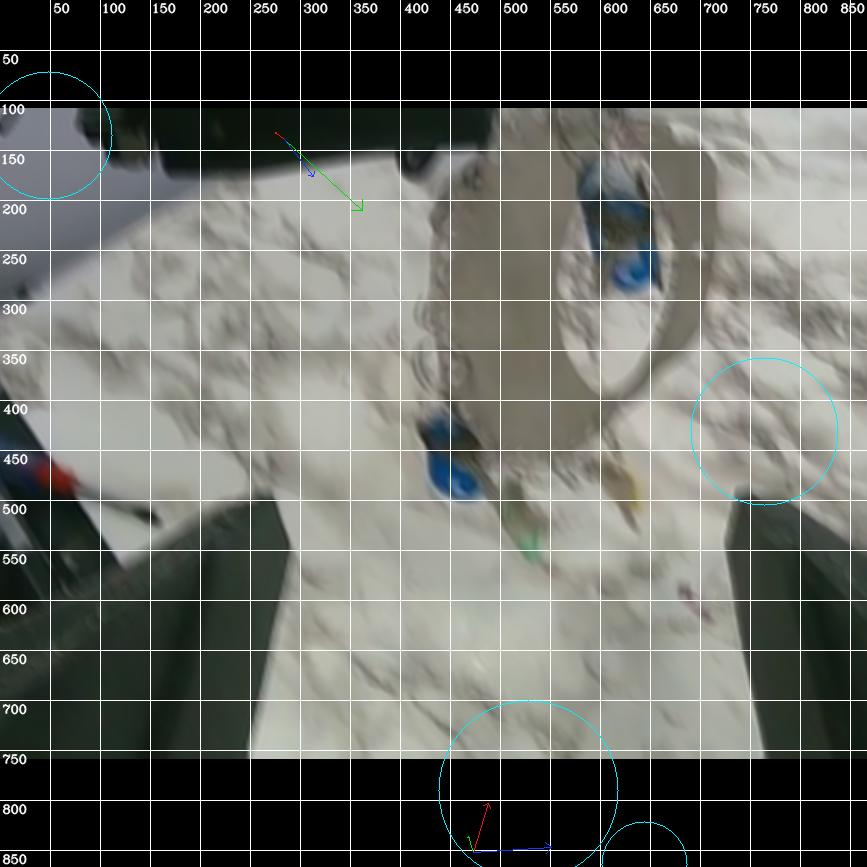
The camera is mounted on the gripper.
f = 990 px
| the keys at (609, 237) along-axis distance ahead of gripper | 13.8 cm |
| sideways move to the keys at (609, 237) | Right: 2.7 cm |
